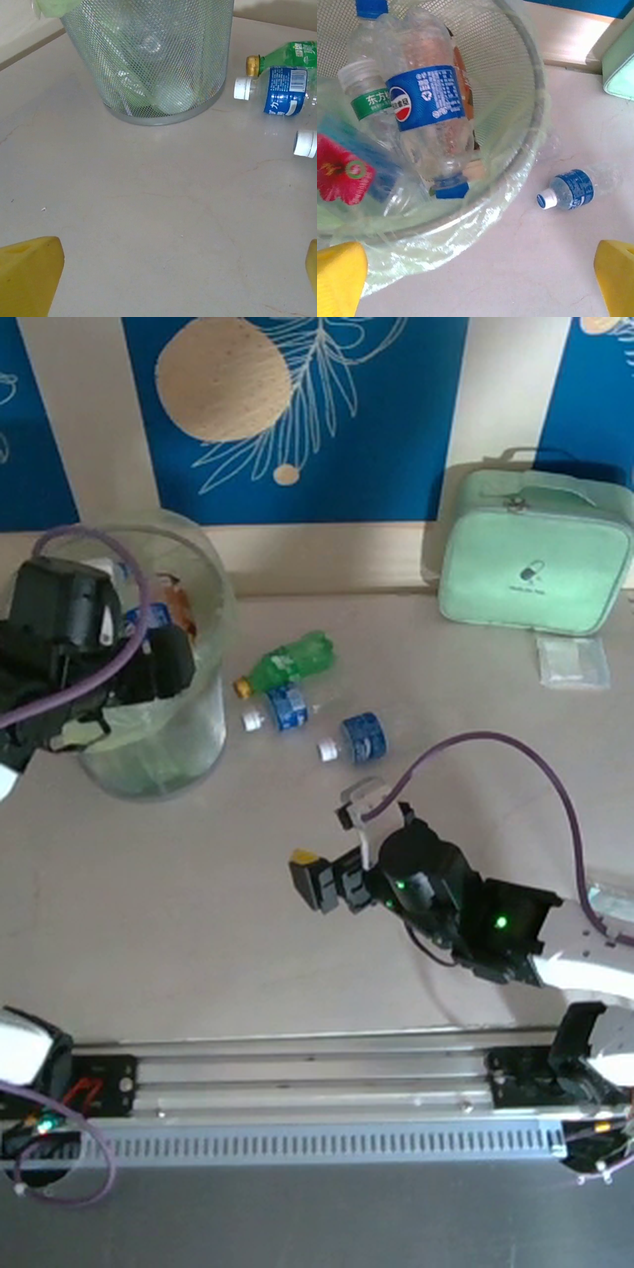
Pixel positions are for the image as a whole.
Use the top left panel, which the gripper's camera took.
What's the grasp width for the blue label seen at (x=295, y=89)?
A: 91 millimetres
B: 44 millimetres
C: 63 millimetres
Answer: B
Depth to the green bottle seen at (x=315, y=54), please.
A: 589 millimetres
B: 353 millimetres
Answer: B
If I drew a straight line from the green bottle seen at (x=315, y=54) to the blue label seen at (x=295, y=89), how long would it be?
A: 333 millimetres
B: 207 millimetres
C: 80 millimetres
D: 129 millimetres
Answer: C
